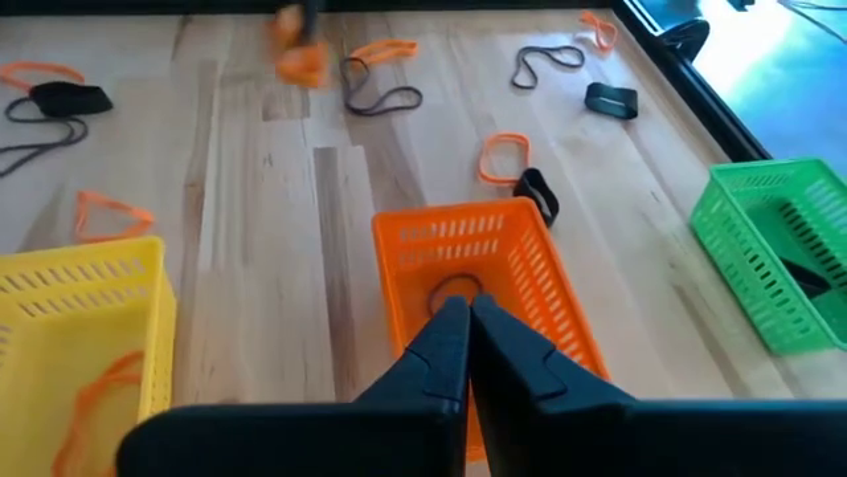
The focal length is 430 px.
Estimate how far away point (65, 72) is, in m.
0.394
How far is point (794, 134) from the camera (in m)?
1.890
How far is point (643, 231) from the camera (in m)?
0.367
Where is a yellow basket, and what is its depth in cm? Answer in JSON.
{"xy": [86, 296], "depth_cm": 26.3}
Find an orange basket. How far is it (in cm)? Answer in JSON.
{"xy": [483, 239], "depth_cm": 31.3}
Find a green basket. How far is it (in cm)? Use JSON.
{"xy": [769, 216], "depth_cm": 38.3}
